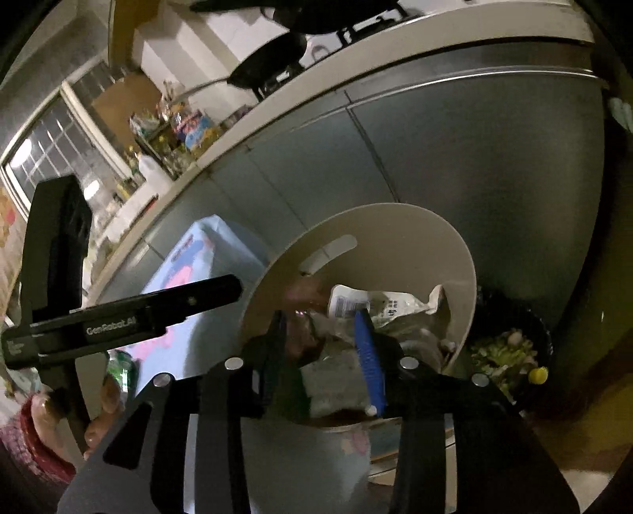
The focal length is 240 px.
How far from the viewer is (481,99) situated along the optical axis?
18.5 centimetres

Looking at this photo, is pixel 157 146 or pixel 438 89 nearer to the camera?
pixel 438 89

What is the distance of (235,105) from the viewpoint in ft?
3.52

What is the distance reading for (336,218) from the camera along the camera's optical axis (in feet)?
0.85

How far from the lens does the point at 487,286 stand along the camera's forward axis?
16.91 inches

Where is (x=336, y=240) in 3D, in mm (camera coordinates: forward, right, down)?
(275, 20, -20)

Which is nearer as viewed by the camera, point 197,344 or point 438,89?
point 197,344

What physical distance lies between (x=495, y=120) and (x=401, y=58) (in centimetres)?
13.1

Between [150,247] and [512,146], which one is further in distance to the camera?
[150,247]

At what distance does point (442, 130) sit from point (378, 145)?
115mm

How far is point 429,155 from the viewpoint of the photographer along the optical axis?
0.991 ft

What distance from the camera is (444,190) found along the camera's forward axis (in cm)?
33.3

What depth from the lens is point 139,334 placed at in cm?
8.1

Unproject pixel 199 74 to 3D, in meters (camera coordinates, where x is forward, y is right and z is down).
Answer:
(0.925, -0.651, -1.004)

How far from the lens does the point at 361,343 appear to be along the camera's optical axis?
3.96 inches

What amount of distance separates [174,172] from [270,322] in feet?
3.69

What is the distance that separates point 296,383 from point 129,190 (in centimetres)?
151.9

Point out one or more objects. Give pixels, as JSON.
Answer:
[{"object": "orange-and-white snack bag", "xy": [380, 305]}]
